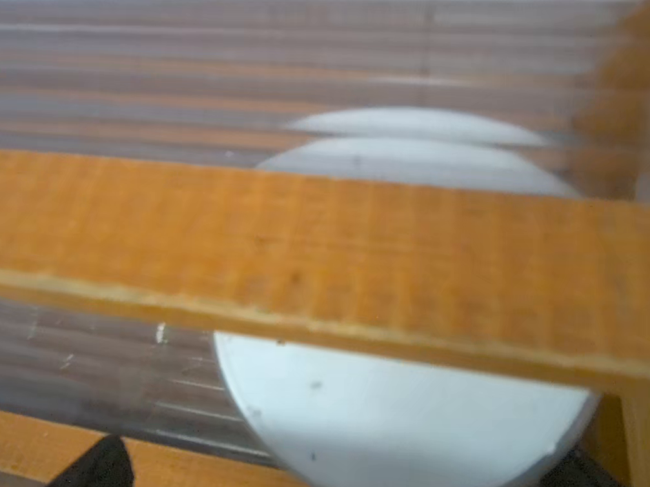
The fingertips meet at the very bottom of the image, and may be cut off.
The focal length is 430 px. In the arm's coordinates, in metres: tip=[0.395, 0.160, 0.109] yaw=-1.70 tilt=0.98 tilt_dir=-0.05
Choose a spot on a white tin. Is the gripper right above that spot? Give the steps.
White tin: pixel (397, 424)
Where the gripper would land: (332, 464)
Gap right in the picture ≈ 0.014 m
Gap up in the picture ≈ 0.006 m
Picture right, in the arm's axes = (cos(yaw), sin(yaw)) = (cos(-1.70), sin(-1.70)) = (-0.129, -0.992)
Picture up, in the arm's axes = (-sin(yaw), cos(yaw)) = (0.992, -0.129)
Move = gap right · picture right + gap up · picture up = 0.014 · (-0.129, -0.992) + 0.006 · (0.992, -0.129) = (0.004, -0.015) m
Goal = tip + move = (0.395, 0.160) + (0.004, -0.015) = (0.399, 0.145) m
Length of the move = √(0.004² + (-0.015)²) = 0.016 m
Lined up (within 0.02 m)? 0.016 < 0.02, so yes
